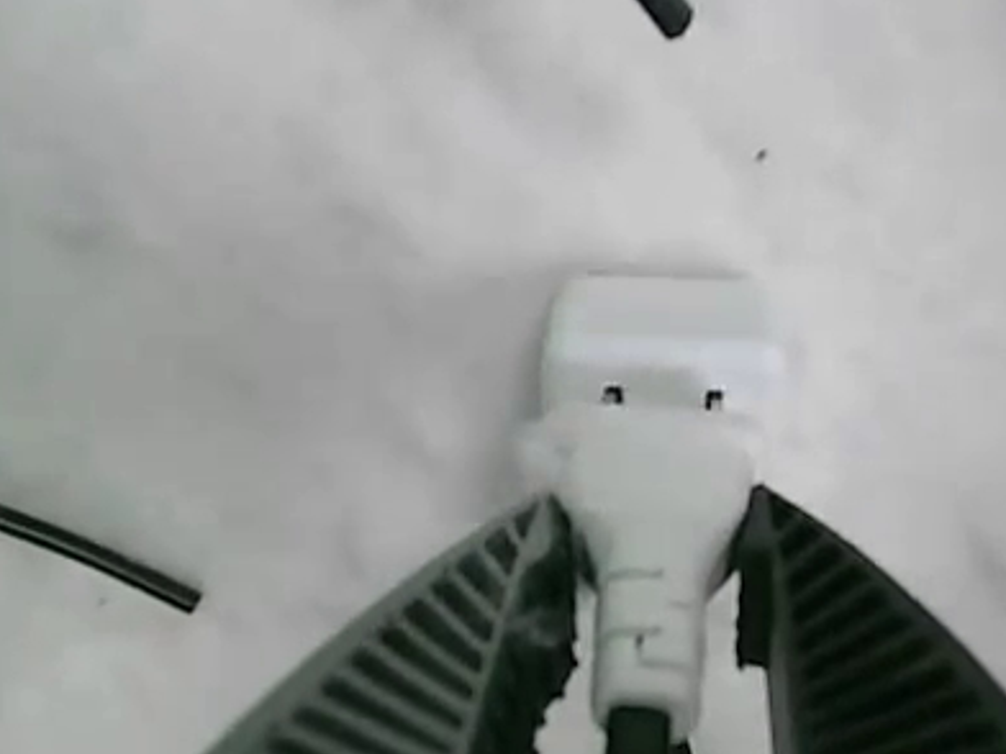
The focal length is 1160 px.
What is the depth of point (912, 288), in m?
0.156
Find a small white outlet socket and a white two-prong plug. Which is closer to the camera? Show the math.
Small white outlet socket: at (655, 324), depth ≈ 15.0 cm
White two-prong plug: at (645, 460), depth ≈ 12.9 cm
Compare the depths: 12.9 < 15.0
Closer: white two-prong plug
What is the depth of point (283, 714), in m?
0.090
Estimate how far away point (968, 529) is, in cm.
17.4
